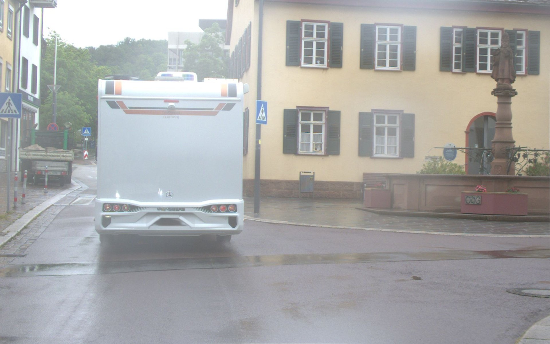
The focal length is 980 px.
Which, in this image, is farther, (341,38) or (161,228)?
(341,38)

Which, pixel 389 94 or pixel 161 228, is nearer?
pixel 161 228

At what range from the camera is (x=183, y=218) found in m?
14.4

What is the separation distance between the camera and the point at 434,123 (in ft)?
114

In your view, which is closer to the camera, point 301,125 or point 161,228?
point 161,228

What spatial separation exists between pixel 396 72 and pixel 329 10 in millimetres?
3184

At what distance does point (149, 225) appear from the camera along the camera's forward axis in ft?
47.3

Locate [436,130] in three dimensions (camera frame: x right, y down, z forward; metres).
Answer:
(5.79, -1.35, 34.72)

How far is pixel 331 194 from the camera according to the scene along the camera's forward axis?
34229mm

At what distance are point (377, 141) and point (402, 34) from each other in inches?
154

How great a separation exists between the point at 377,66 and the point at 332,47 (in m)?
1.72

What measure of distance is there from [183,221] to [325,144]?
20296 millimetres

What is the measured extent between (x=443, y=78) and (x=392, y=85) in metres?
1.86

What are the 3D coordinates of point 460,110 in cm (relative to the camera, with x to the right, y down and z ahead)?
(664, -205, 3485)

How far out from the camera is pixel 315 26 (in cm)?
3940

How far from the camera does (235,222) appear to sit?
47.9 feet

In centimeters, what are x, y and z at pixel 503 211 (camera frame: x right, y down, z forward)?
(532, 99, 2270)

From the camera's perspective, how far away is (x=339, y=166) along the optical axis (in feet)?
113

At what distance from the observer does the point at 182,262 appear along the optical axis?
47.5 feet

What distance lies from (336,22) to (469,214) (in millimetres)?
13336

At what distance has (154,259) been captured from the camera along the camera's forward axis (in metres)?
14.3
